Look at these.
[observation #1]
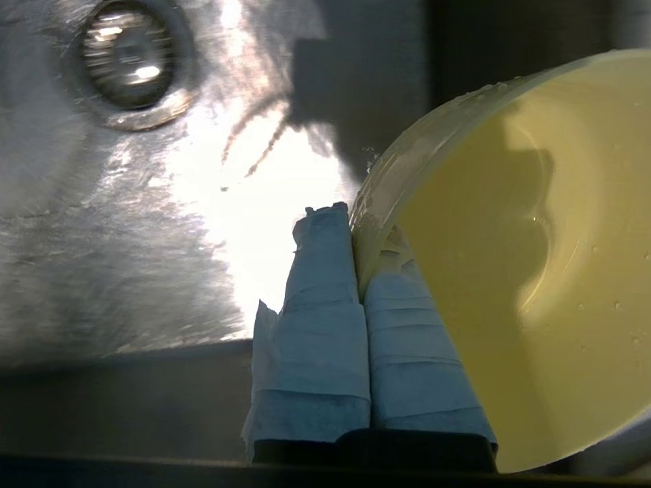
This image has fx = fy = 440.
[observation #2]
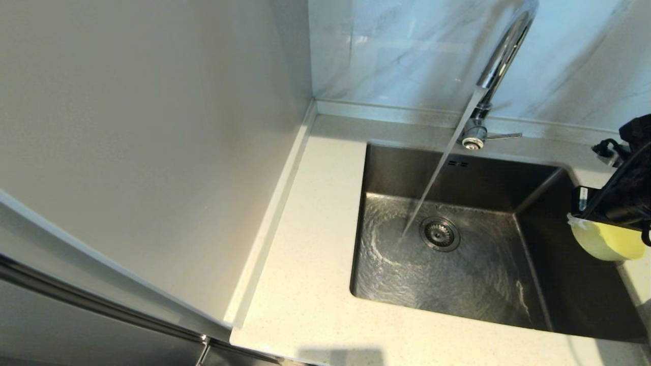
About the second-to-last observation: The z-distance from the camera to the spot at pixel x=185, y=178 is 389 mm.
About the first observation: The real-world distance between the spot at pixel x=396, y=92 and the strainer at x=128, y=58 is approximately 226 mm.
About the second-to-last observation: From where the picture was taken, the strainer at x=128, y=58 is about 354 mm away.
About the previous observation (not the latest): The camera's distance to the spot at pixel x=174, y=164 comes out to 384 mm.
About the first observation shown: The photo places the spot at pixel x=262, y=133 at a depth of 389 mm.
